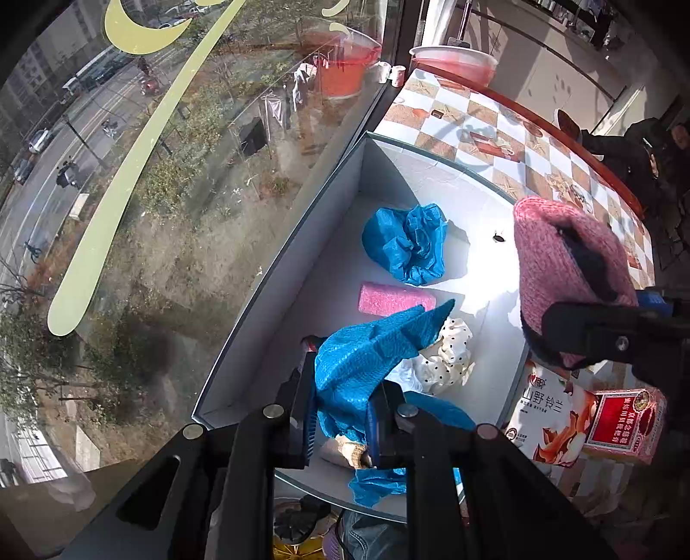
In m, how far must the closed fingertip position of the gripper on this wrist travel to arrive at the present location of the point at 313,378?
0.04

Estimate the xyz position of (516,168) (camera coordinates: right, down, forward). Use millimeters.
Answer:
(299, -212, 334)

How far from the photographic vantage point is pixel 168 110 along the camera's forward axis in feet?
0.45

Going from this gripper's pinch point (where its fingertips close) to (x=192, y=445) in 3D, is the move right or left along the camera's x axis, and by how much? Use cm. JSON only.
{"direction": "left", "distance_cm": 4.1}

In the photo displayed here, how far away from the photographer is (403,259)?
0.781 feet

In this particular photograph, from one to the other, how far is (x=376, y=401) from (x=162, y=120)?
0.769 ft

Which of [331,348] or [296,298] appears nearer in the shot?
[331,348]

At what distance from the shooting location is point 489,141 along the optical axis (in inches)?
13.68

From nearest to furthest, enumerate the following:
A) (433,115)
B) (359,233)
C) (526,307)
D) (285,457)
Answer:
(285,457) → (526,307) → (359,233) → (433,115)

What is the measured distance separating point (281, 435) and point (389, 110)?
18.35 inches

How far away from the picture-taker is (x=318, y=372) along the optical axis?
94mm

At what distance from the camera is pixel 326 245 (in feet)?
0.93

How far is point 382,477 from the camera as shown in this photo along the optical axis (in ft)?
0.39

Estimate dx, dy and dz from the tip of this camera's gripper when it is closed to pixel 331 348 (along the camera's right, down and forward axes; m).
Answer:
(-0.002, -0.014, -0.032)

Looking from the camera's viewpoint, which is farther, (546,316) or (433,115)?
(433,115)

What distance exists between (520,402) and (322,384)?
20.2cm

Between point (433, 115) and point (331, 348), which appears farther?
point (433, 115)

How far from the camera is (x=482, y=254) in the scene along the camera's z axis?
27.9 cm

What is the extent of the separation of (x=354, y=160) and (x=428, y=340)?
19.1 cm

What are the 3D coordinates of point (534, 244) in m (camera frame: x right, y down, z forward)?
(0.070, -0.018, 0.075)

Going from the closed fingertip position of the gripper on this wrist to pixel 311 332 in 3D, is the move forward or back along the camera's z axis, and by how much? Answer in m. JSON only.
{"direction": "forward", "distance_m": 0.128}

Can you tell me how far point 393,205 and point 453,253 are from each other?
0.296 feet

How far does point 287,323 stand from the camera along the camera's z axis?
260 millimetres

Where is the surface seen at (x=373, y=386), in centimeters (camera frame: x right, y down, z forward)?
(1.2, 3.3, 9.0)

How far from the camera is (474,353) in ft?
0.82

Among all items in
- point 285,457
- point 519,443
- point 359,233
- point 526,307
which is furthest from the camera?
point 359,233

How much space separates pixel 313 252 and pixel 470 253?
0.18 metres
